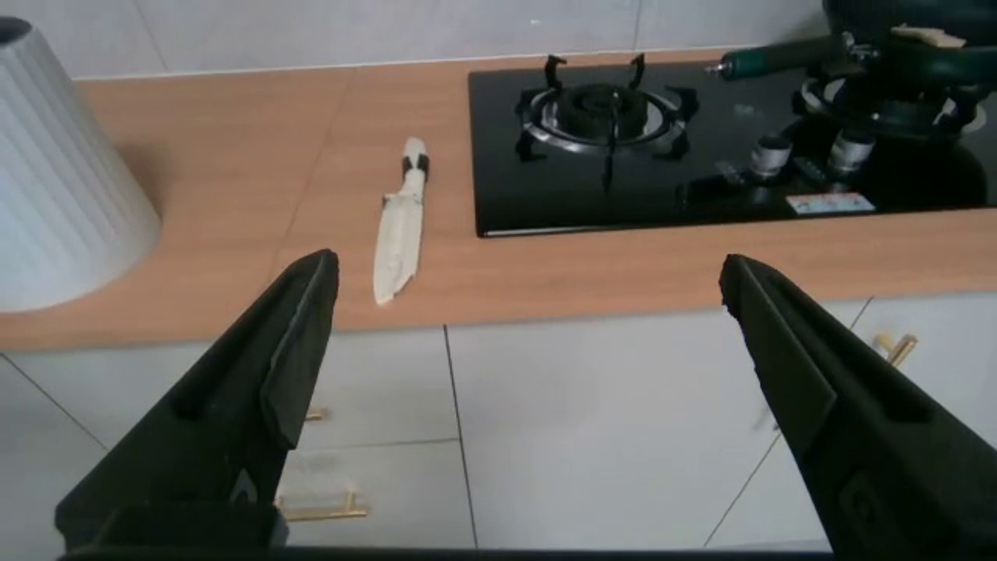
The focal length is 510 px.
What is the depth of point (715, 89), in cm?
70.6
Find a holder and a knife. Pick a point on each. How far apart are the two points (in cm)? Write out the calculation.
Holder: at (56, 172), depth ~ 40.0 cm
Knife: at (402, 226), depth ~ 49.2 cm
Difference in the image plane ~ 26.1 cm
Depth difference = 49.2 - 40.0 = 9.2 cm
Distance = sqrt(difference in the image plane**2 + depth difference**2) = sqrt(26.1**2 + 9.2**2) = 27.7 cm
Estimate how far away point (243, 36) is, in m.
0.80
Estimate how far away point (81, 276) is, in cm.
43.7
